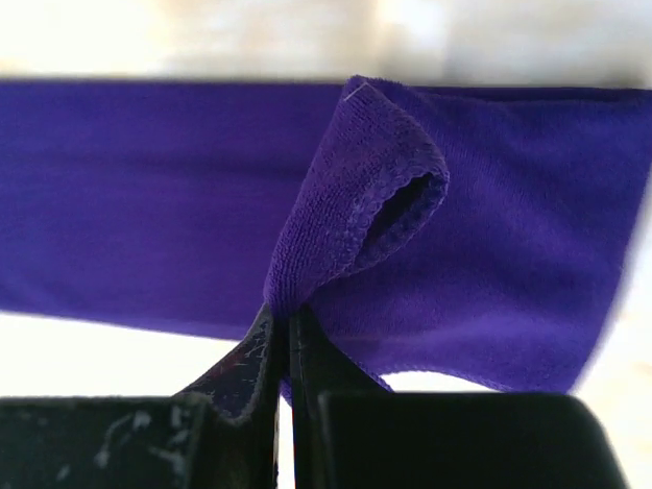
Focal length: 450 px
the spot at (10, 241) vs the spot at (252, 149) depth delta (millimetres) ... 44
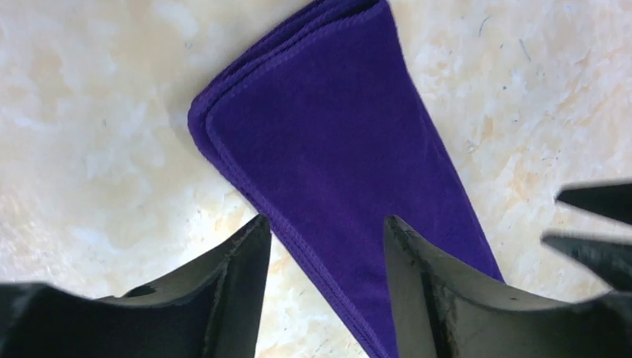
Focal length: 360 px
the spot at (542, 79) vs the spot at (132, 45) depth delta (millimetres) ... 126
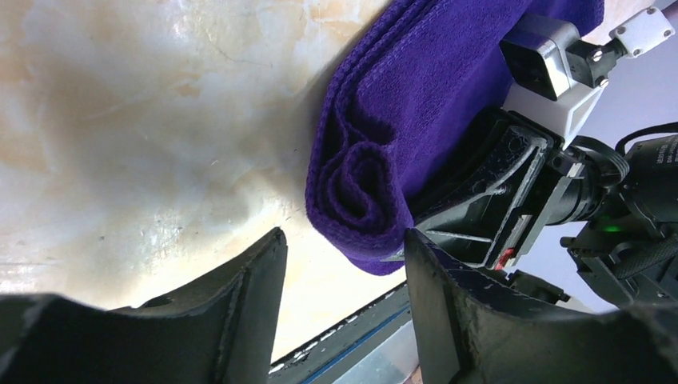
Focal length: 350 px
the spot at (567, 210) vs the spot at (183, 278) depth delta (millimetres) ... 95
